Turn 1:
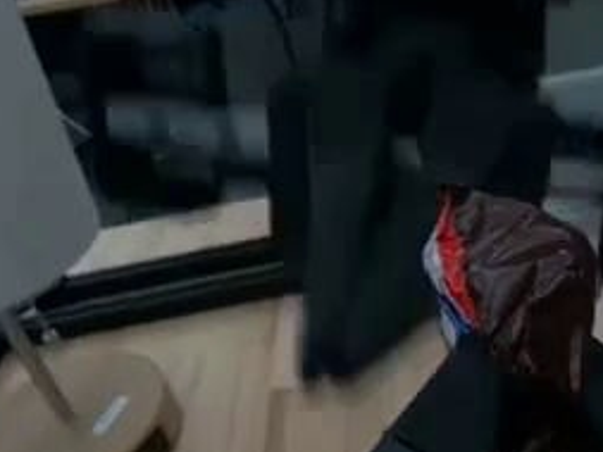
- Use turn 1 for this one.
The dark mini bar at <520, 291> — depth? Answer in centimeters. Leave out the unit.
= 8.9
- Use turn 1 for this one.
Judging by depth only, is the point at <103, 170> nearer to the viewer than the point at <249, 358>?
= Yes
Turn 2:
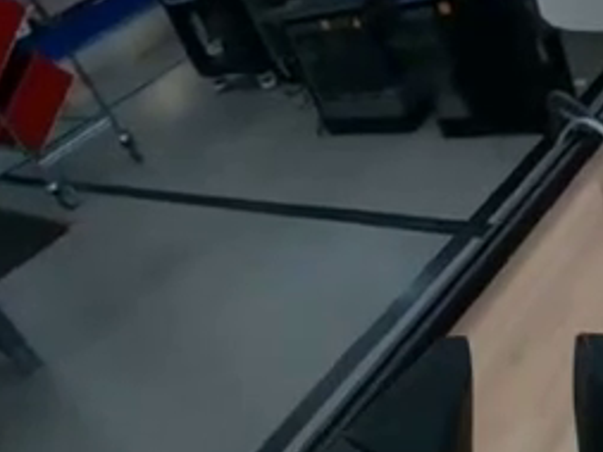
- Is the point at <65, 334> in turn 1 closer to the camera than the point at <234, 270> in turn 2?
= Yes
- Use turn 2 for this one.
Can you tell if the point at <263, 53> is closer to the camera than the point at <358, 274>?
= No
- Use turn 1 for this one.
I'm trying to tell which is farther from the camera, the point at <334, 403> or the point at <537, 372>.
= point at <334, 403>
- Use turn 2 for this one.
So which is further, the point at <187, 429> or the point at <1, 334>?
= point at <1, 334>
